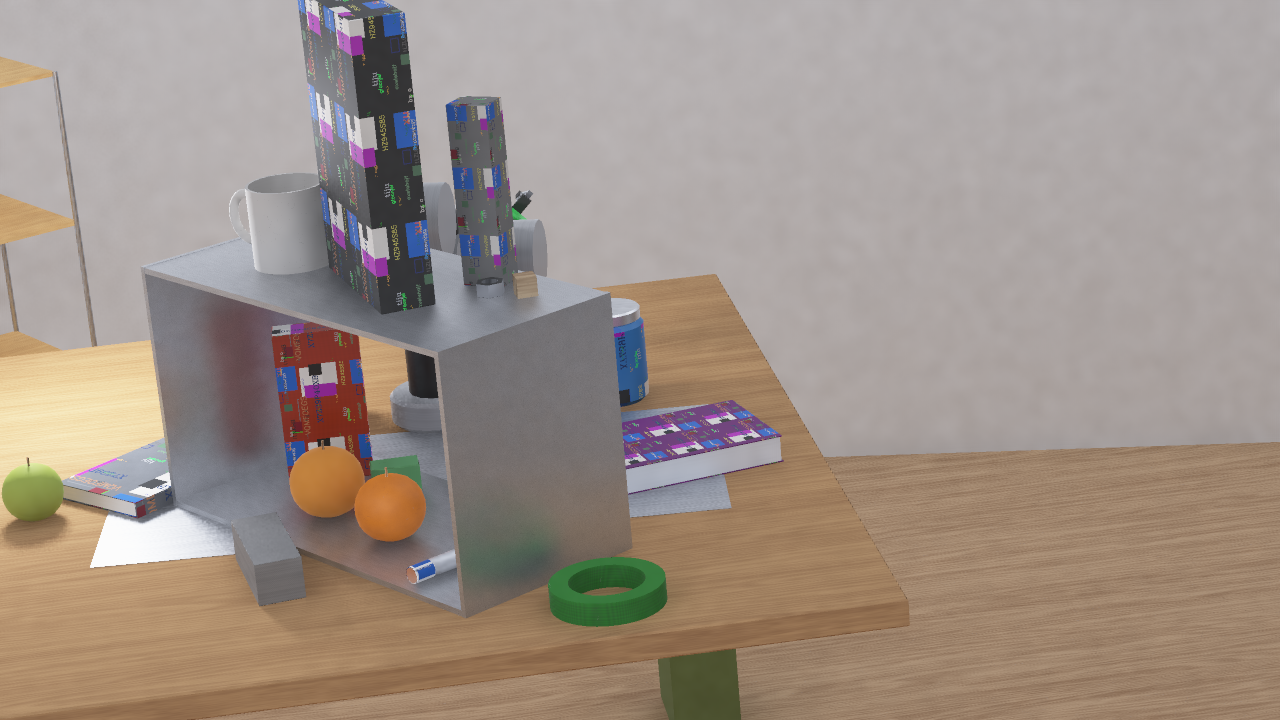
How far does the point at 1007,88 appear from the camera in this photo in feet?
18.35

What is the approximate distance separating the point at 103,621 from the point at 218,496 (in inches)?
12.56

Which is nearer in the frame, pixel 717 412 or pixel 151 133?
pixel 717 412

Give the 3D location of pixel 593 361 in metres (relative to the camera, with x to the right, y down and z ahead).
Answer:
(-0.046, 0.001, 2.906)

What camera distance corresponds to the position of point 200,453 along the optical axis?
3218 millimetres

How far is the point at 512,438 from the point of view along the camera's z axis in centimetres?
285.1

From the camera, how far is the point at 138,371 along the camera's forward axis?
3.68m

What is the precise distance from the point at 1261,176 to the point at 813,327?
2.989 feet

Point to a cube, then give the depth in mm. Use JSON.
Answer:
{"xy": [525, 284], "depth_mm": 2907}

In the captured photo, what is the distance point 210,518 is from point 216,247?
293 mm

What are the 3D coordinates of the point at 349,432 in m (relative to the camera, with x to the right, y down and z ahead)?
(-0.318, 0.079, 3.216)

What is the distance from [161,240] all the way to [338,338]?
2796mm

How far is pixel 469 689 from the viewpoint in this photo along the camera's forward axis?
4.96 metres

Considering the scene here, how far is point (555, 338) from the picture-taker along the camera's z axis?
2865 millimetres

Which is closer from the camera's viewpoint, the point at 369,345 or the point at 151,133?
the point at 369,345

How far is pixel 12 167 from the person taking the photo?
5.88 meters

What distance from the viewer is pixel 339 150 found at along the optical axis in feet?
9.61

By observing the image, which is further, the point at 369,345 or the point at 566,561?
the point at 369,345
